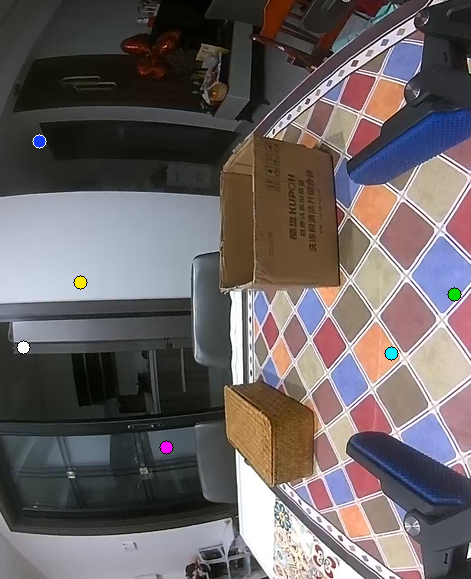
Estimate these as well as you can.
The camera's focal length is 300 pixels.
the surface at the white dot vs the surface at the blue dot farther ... surface at the blue dot
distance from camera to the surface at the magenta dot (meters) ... 1.69
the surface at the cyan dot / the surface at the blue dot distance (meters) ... 3.59
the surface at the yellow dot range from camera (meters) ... 1.43
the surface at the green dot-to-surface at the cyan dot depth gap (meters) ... 0.09
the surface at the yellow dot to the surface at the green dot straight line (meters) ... 1.57
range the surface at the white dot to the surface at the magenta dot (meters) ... 1.11
